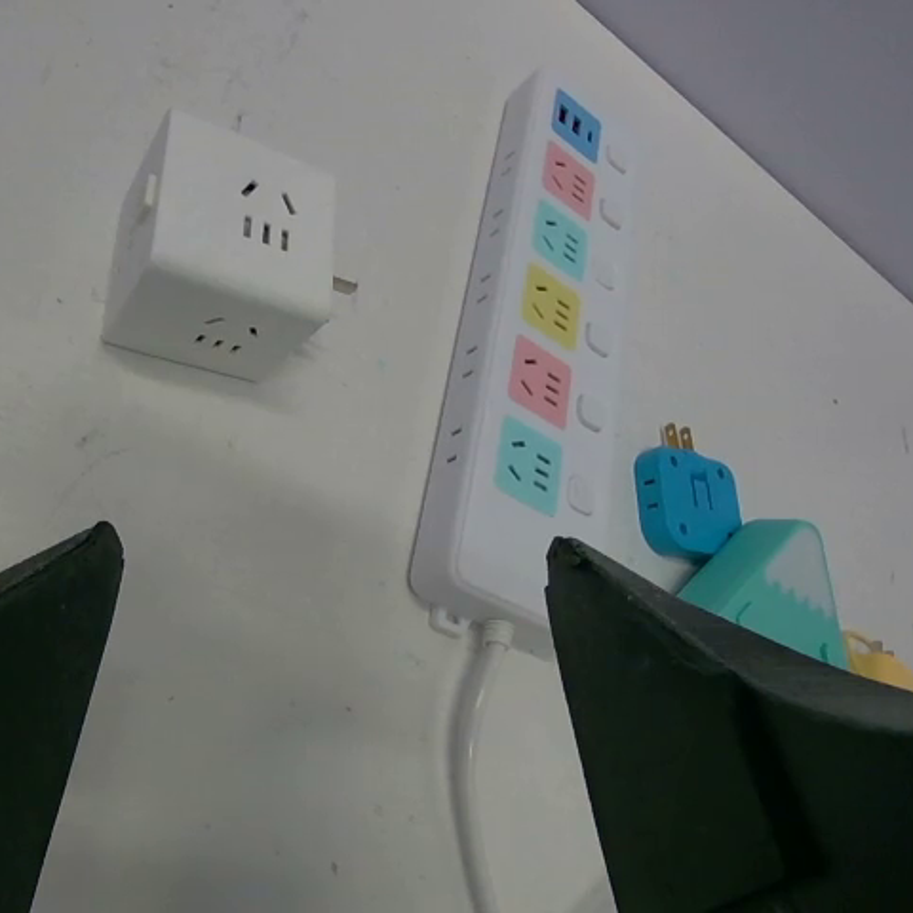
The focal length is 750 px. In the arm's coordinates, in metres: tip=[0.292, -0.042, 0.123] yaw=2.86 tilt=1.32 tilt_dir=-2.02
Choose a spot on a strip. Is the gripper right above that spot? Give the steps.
Strip: at (537, 362)
Where the gripper would land: (153, 626)
Offset right in the picture: about 0.145 m
Offset up in the picture: about 0.125 m
Picture right, in the arm's axes = (cos(yaw), sin(yaw)) = (cos(2.86), sin(2.86)) = (-0.961, 0.278)
Picture up, in the arm's axes = (-sin(yaw), cos(yaw)) = (-0.278, -0.961)
Move = offset right * picture right + offset up * picture up = 0.145 * (-0.961, 0.278) + 0.125 * (-0.278, -0.961) = (-0.174, -0.080) m
Goal = tip + move = (0.292, -0.042) + (-0.174, -0.080) = (0.118, -0.122) m
Distance to move = sqrt((-0.174)^2 + (-0.080)^2) = 0.192 m
Lined up (within 0.02 m)? 0.192 >= 0.02, so no
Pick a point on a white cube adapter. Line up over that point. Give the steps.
White cube adapter: at (221, 242)
Where the gripper would land: (153, 626)
Offset right in the picture: about -0.012 m, after correcting for the viewing angle (in raw pixels, the point is right of the landing spot)
Offset up in the picture: about 0.105 m
Picture right, in the arm's axes = (cos(yaw), sin(yaw)) = (cos(2.86), sin(2.86)) = (-0.961, 0.278)
Picture up, in the arm's axes = (-sin(yaw), cos(yaw)) = (-0.278, -0.961)
Move = offset right * picture right + offset up * picture up = -0.012 * (-0.961, 0.278) + 0.105 * (-0.278, -0.961) = (-0.018, -0.104) m
Goal = tip + move = (0.292, -0.042) + (-0.018, -0.104) = (0.274, -0.146) m
Distance to move = sqrt((-0.018)^2 + (-0.104)^2) = 0.106 m
Lined up before the move (within 0.02 m)? 0.106 >= 0.02, so no
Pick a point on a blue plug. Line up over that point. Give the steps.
Blue plug: at (683, 499)
Where the gripper would land: (153, 626)
Offset right in the picture: about 0.258 m
Offset up in the picture: about 0.088 m
Picture right, in the arm's axes = (cos(yaw), sin(yaw)) = (cos(2.86), sin(2.86)) = (-0.961, 0.278)
Picture up, in the arm's axes = (-sin(yaw), cos(yaw)) = (-0.278, -0.961)
Move = offset right * picture right + offset up * picture up = 0.258 * (-0.961, 0.278) + 0.088 * (-0.278, -0.961) = (-0.272, -0.013) m
Goal = tip + move = (0.292, -0.042) + (-0.272, -0.013) = (0.020, -0.055) m
Distance to move = sqrt((-0.272)^2 + (-0.013)^2) = 0.272 m
Lined up before the move (within 0.02 m)? 0.272 >= 0.02, so no
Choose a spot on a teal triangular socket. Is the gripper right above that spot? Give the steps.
Teal triangular socket: at (763, 581)
Where the gripper would land: (153, 626)
Offset right in the picture: about 0.272 m
Offset up in the picture: about 0.042 m
Picture right, in the arm's axes = (cos(yaw), sin(yaw)) = (cos(2.86), sin(2.86)) = (-0.961, 0.278)
Picture up, in the arm's axes = (-sin(yaw), cos(yaw)) = (-0.278, -0.961)
Move = offset right * picture right + offset up * picture up = 0.272 * (-0.961, 0.278) + 0.042 * (-0.278, -0.961) = (-0.273, 0.035) m
Goal = tip + move = (0.292, -0.042) + (-0.273, 0.035) = (0.019, -0.007) m
Distance to move = sqrt((-0.273)^2 + 0.035^2) = 0.275 m
Lined up (within 0.02 m)? 0.275 >= 0.02, so no
